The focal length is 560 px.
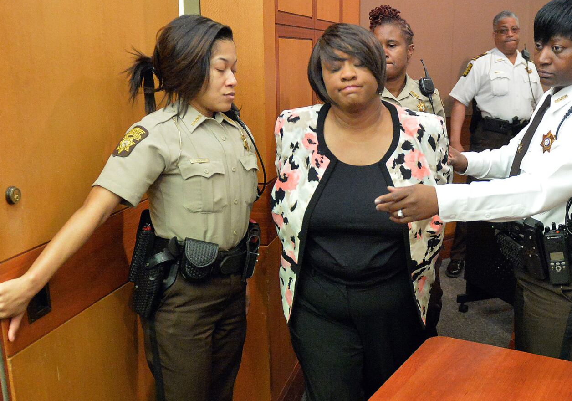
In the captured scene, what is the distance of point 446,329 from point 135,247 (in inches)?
88.6

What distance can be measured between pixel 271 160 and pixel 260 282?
454 mm

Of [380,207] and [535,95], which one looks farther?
[535,95]

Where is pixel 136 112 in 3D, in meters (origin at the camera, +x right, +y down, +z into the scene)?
(-0.45, -0.27, 1.71)

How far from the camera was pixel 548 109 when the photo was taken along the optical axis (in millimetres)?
1695

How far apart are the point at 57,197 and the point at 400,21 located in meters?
1.96

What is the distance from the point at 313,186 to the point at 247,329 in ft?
2.74

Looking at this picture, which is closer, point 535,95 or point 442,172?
point 442,172

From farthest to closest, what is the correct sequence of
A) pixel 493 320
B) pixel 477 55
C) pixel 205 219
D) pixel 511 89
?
pixel 477 55 > pixel 511 89 > pixel 493 320 > pixel 205 219

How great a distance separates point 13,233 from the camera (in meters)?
1.21

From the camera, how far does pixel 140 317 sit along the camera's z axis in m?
1.66

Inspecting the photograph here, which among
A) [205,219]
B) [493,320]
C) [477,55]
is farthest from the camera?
[477,55]

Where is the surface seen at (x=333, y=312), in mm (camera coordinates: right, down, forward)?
(132, 312, 1546)

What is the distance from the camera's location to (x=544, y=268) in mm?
1591

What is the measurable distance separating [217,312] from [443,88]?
3581 millimetres

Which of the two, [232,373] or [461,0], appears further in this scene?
[461,0]

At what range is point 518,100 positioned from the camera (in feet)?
12.9

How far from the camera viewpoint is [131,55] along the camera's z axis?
1647 mm

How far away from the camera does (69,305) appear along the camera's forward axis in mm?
1423

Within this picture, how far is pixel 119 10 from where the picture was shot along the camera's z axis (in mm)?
1575

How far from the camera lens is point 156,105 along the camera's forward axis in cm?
182

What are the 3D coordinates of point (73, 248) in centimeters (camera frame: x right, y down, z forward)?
(-47, 11, 125)

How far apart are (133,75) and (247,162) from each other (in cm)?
39
